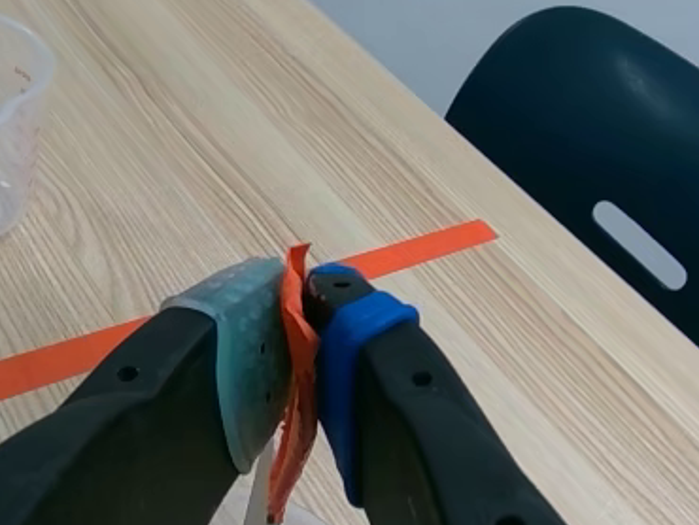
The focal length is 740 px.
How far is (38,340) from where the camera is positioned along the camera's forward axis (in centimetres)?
32.6

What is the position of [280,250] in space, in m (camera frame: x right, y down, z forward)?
(-0.039, -0.007, 0.419)

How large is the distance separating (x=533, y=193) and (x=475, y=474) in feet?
2.129

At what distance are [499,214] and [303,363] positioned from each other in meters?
0.415

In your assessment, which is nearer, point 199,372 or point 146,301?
point 199,372

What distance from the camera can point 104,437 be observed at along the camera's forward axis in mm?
78

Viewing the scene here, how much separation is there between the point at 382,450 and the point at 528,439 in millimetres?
298

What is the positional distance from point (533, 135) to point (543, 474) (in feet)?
1.292

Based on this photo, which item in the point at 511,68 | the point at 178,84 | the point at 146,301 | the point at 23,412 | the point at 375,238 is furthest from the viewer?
the point at 511,68

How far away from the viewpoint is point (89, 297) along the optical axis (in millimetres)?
353

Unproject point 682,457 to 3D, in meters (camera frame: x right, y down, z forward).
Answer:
(0.181, 0.106, 0.393)

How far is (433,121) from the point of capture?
0.581m

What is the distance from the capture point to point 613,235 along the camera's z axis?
71.2 centimetres

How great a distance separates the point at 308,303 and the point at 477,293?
33.3 cm

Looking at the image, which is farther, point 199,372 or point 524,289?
point 524,289

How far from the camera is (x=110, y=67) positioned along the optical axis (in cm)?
50.4

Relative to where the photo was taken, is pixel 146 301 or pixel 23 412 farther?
pixel 146 301

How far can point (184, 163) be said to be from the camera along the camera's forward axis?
451 mm

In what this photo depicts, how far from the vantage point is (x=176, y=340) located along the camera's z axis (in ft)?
0.317

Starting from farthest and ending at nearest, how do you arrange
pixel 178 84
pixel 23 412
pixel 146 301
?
pixel 178 84
pixel 146 301
pixel 23 412

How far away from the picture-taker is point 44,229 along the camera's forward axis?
1.233ft

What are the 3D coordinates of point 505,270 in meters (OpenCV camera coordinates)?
(0.099, 0.005, 0.468)

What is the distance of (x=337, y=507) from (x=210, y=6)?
450 millimetres
